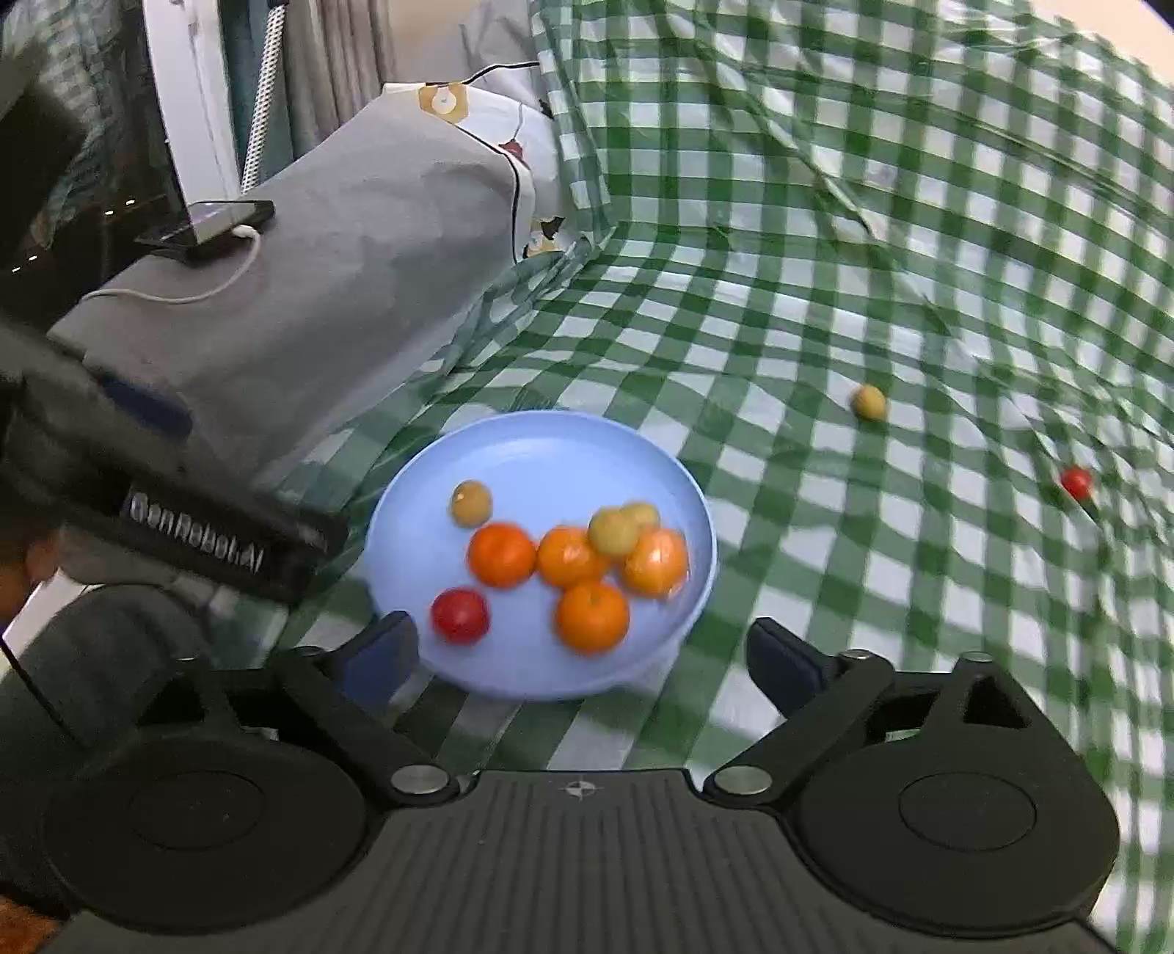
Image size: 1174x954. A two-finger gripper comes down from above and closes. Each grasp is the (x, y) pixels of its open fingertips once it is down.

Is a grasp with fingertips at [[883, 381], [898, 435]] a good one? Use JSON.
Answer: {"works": false, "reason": "slips"}

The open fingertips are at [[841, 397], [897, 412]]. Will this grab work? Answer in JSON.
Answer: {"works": true}

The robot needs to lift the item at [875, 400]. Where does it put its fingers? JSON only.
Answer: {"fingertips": [[864, 379], [872, 432]]}

